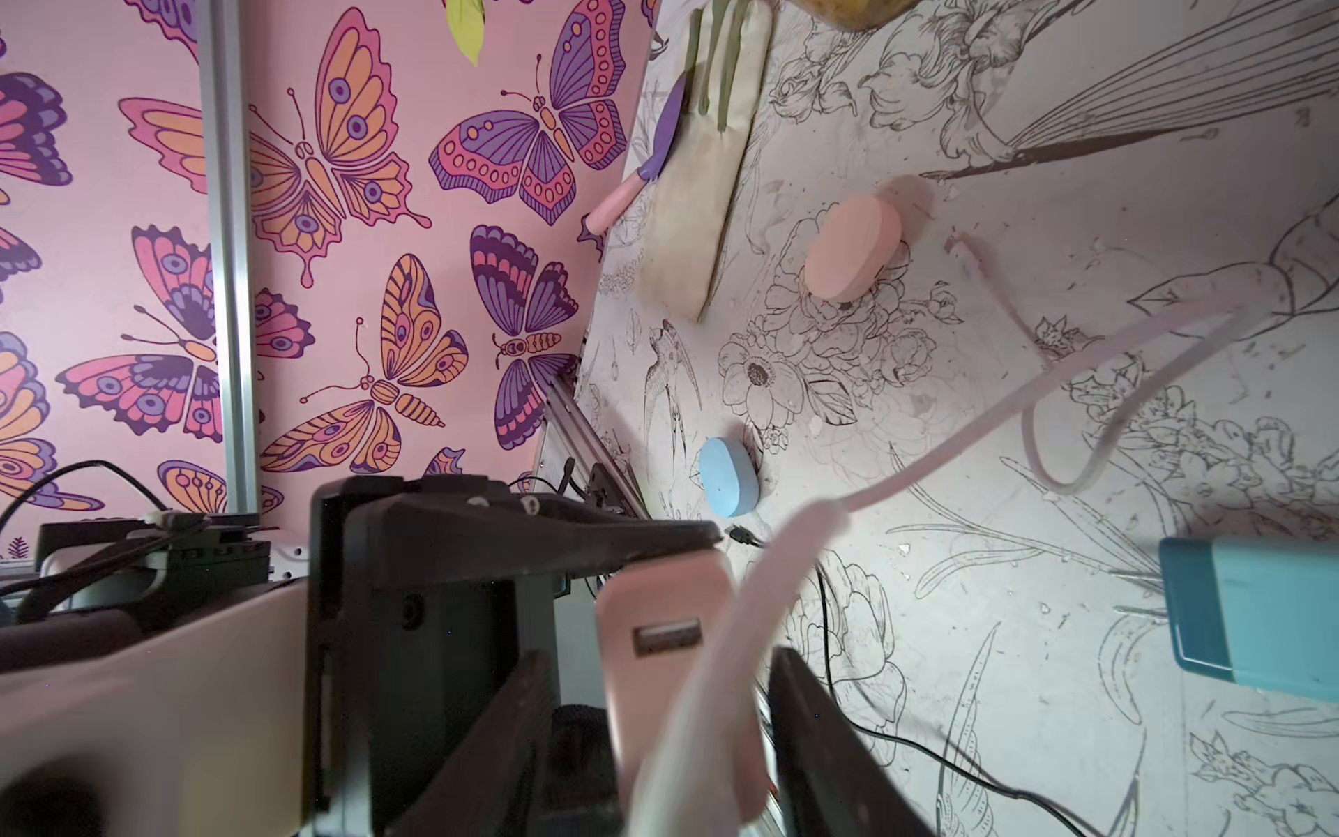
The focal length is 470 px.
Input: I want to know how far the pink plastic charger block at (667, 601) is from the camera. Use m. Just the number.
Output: 0.084
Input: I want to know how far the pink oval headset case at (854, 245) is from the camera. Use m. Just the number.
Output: 0.270
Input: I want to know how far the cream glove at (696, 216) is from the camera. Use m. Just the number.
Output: 0.426
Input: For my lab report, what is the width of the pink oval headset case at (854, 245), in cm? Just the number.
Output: 4.3
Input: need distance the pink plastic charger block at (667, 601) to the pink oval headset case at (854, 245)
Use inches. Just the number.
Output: 9.8
